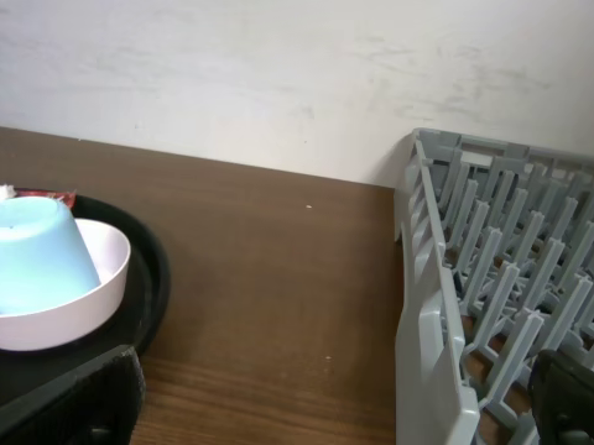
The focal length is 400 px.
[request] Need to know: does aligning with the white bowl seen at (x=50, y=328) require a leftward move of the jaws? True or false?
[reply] True.
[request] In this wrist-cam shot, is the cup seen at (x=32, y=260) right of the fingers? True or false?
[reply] False.
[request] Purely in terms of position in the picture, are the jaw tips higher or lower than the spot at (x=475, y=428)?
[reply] Higher.
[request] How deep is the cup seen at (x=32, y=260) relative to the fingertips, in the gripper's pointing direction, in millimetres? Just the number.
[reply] 156
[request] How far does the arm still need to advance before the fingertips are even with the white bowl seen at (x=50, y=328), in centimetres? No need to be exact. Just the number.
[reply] 15
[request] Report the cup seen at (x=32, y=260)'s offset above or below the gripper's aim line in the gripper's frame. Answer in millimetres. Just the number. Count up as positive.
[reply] -62
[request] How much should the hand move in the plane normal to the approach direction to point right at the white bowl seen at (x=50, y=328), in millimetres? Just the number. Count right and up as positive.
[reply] [-195, -110]
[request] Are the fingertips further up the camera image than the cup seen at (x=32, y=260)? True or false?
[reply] False.
